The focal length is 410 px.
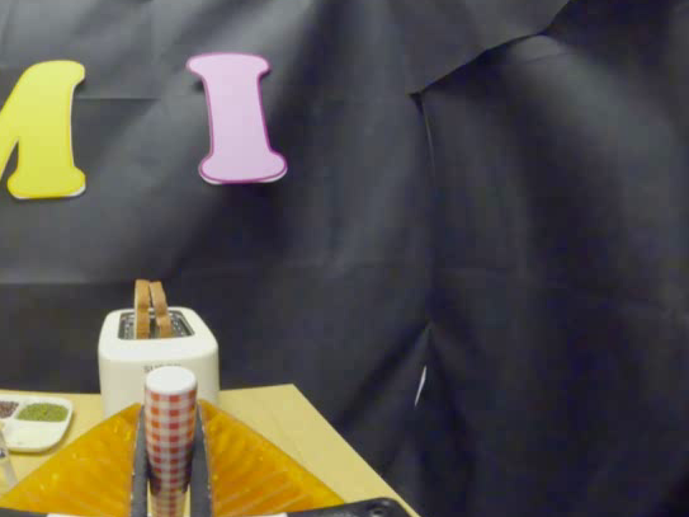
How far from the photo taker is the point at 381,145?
2.775ft

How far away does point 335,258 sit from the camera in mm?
816

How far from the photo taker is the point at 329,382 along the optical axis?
821 mm

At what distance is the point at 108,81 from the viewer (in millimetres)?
605

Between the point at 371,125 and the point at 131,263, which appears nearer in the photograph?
the point at 131,263

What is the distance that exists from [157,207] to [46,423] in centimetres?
45.2

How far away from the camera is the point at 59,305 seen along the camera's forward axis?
1.860 feet

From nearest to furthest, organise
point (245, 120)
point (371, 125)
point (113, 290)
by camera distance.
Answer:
point (113, 290) → point (245, 120) → point (371, 125)

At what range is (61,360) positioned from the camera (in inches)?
22.36

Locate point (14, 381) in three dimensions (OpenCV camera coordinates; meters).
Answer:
(-0.558, 0.272, 0.522)

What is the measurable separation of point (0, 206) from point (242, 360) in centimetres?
55.7

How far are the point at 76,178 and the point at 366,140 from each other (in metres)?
0.583

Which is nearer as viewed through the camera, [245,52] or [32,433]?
[32,433]

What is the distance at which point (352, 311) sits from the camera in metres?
0.834

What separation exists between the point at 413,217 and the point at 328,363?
38.2 centimetres

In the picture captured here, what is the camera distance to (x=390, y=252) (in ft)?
2.797

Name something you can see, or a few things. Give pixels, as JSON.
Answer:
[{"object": "spoon", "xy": [170, 454]}, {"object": "orange plate", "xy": [263, 473]}]

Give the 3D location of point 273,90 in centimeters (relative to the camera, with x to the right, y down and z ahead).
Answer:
(-11.6, -37.9, 74.6)
